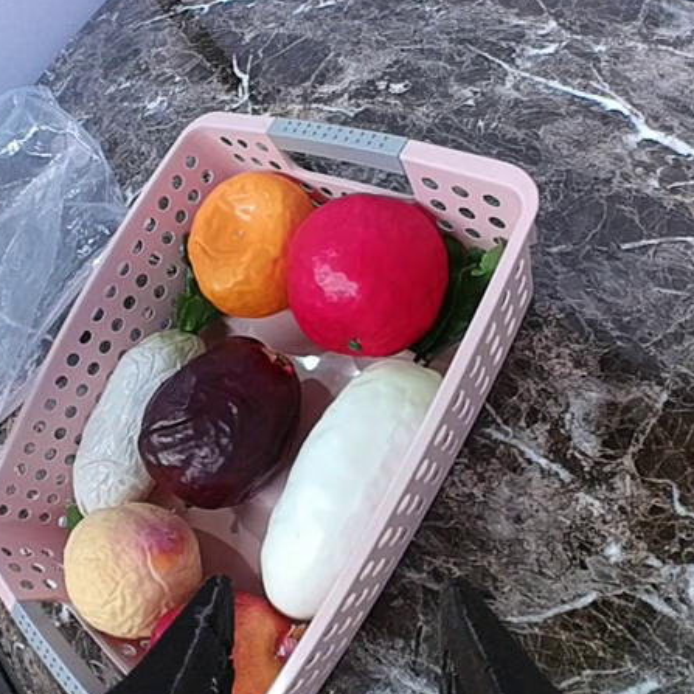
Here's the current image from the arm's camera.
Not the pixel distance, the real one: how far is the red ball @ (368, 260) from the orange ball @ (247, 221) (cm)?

Around 8.6 centimetres

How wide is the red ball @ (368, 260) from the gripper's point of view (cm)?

Around 7.0 centimetres

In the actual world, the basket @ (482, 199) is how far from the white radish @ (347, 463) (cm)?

Around 12.0 centimetres

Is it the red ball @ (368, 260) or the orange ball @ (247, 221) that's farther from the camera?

The orange ball

